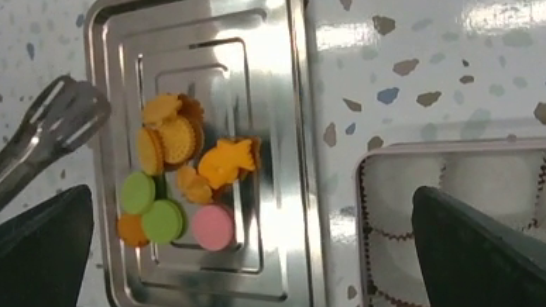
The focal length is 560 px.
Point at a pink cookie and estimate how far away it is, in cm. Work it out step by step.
Location: (212, 221)
Edge pixels: (212, 204), (212, 249)
Apparent size = 249 - 204 = 45 px
Physical size: about 4.3 cm
Depth = focal length * physical size / apparent size = 560 * 4.3 / 45 = 53.5 cm
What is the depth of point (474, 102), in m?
0.412
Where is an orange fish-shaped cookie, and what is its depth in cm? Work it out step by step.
Location: (222, 165)
Edge pixels: (201, 175), (251, 146)
Apparent size = sqrt((251 - 201)^2 + (175 - 146)^2) = 58 px
Physical size: about 5.5 cm
Depth = focal length * physical size / apparent size = 560 * 5.5 / 58 = 53.1 cm
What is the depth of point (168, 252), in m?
0.566
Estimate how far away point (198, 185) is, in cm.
51.5
